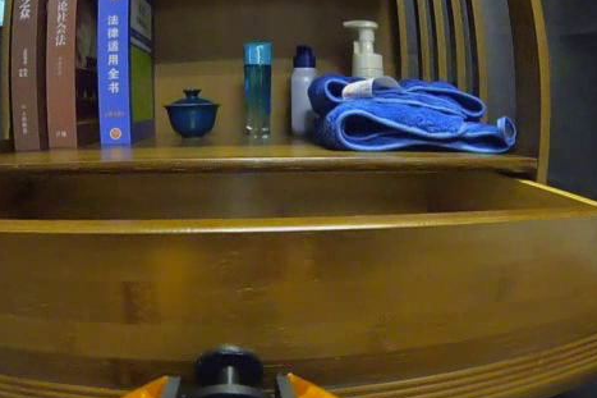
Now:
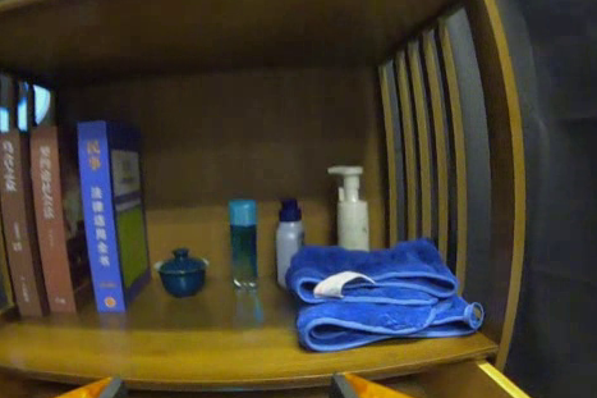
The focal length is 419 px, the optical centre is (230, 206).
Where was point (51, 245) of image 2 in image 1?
[59, 73]
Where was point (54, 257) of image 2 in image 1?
[60, 86]
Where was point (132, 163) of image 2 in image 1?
[146, 13]
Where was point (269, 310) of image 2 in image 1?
[284, 142]
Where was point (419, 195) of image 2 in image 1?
[434, 50]
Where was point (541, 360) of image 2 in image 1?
hidden
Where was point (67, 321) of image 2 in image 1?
[66, 151]
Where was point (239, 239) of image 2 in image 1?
[253, 80]
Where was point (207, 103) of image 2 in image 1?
out of view
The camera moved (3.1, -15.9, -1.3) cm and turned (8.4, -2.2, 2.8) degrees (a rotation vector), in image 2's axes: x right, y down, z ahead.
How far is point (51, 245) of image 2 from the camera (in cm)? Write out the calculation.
Same point in image 1: (59, 73)
Lens distortion: too large to triangulate
Depth by eye: about 49.7 cm
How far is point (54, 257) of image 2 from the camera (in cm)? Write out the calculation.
Same point in image 1: (60, 86)
Lens distortion: too large to triangulate
Depth by eye: about 49.9 cm
